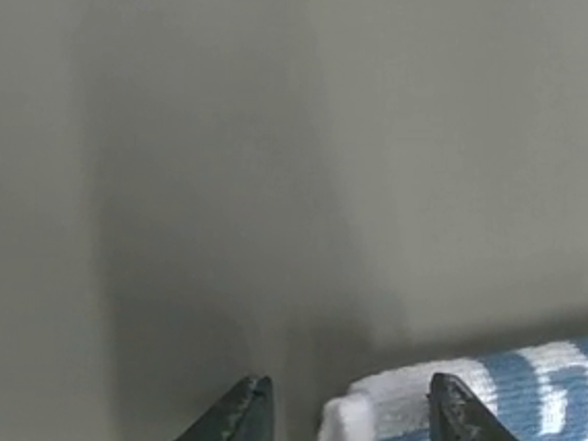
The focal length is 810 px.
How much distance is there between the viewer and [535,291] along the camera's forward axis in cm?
17.0

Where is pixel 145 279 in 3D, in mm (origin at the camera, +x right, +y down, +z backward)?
(-26, 10, -141)

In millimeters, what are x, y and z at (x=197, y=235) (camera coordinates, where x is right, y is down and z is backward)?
(-17, 3, -143)

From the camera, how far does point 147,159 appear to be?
139 mm

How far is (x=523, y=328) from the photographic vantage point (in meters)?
0.17

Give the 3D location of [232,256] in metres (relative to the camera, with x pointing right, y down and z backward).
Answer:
(-0.011, 0.007, -0.146)

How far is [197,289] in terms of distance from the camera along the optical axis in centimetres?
14.4

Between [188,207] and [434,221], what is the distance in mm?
49

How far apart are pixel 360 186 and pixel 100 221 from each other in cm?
4.8

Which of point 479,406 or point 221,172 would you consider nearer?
point 479,406

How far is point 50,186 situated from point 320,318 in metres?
0.05

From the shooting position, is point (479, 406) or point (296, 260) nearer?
point (479, 406)

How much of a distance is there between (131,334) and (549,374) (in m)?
0.09

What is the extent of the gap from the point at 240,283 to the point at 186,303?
1.0 centimetres

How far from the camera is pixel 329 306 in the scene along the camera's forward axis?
0.503ft

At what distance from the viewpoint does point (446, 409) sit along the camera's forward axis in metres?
0.12

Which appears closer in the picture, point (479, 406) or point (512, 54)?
point (479, 406)

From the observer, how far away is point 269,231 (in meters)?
0.15

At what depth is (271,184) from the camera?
0.15m

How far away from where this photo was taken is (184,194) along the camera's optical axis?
0.465 ft
